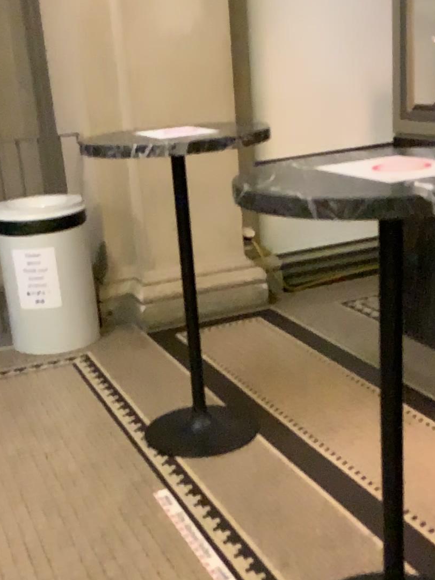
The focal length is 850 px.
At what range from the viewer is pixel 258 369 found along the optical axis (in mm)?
3719

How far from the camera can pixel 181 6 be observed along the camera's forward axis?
13.9 feet

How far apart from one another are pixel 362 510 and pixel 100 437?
42.9 inches

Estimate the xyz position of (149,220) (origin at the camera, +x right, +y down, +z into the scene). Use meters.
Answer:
(-0.36, -0.36, 4.43)

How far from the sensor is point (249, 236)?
4.63 m

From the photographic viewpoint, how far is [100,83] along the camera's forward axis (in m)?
4.35

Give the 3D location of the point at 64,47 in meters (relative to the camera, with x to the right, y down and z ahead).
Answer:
(-0.83, -1.32, 4.67)

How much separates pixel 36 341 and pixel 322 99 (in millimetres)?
2146

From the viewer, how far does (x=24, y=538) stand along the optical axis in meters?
2.54

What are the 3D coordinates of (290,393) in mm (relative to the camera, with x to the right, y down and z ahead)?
(297, 424, 3444)

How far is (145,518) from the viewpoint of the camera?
260 cm

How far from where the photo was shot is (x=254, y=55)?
15.3 feet

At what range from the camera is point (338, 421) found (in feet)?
10.4

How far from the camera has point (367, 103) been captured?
504 centimetres

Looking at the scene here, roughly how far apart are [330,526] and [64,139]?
10.2 ft
